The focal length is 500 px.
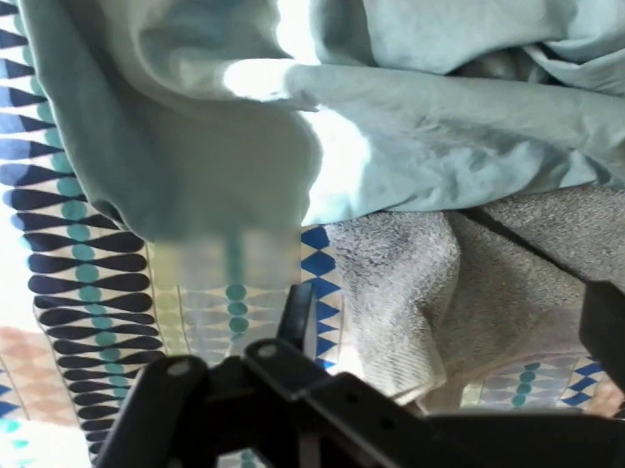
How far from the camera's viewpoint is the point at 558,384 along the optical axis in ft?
1.773

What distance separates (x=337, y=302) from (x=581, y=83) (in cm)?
26.9

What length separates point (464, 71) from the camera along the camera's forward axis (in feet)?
0.998

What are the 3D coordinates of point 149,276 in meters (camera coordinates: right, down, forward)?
(-0.137, 0.037, 0.439)

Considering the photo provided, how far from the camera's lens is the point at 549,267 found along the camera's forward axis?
0.400 m

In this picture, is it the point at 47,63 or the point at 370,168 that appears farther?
the point at 370,168

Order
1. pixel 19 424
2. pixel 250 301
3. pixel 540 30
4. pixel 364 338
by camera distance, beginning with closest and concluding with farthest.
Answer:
pixel 540 30 → pixel 364 338 → pixel 250 301 → pixel 19 424

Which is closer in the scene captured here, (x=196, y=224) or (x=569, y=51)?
(x=569, y=51)

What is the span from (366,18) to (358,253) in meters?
0.173

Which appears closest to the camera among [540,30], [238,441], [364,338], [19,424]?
[238,441]

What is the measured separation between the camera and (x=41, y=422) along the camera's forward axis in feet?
1.755

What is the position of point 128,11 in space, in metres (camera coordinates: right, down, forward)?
(-0.109, -0.133, 0.310)

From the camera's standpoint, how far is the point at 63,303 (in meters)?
0.452

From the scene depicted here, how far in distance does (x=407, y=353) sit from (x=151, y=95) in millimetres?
236

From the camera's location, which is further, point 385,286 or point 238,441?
point 385,286

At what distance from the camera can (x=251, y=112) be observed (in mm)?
350

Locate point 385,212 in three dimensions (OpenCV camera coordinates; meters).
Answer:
(0.056, -0.017, 0.382)

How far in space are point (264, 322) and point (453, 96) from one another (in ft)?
0.902

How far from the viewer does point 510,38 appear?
28.0 centimetres

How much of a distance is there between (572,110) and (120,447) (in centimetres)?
31.0

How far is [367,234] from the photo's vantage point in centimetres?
38.7

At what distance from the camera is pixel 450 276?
355mm

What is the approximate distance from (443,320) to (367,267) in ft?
0.250
